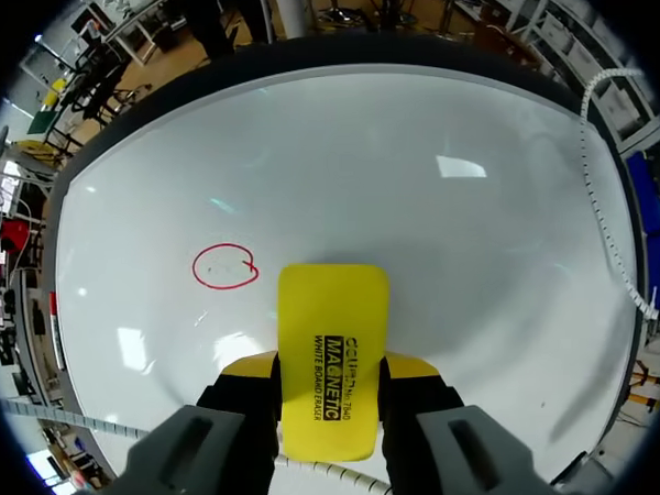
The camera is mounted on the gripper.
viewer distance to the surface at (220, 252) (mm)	135
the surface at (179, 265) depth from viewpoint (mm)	136
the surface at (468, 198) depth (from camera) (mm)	128
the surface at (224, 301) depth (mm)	130
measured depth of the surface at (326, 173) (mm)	137
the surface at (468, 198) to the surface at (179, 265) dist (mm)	197
